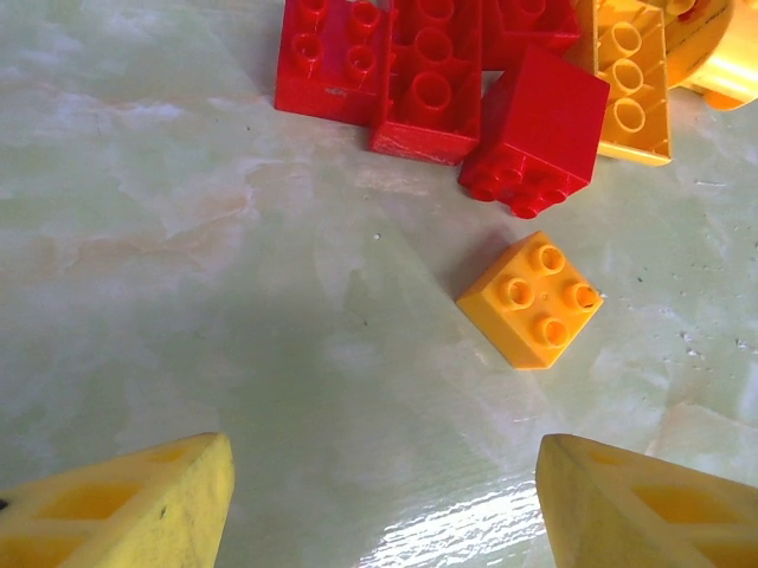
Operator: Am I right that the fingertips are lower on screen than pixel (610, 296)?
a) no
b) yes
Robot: b)
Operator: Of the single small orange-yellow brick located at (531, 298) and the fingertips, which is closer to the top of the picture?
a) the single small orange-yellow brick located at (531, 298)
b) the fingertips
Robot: a)
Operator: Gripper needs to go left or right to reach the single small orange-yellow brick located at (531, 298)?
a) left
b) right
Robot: b)
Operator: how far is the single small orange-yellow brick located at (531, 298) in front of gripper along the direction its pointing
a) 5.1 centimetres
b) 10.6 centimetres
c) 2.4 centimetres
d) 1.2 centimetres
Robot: a)
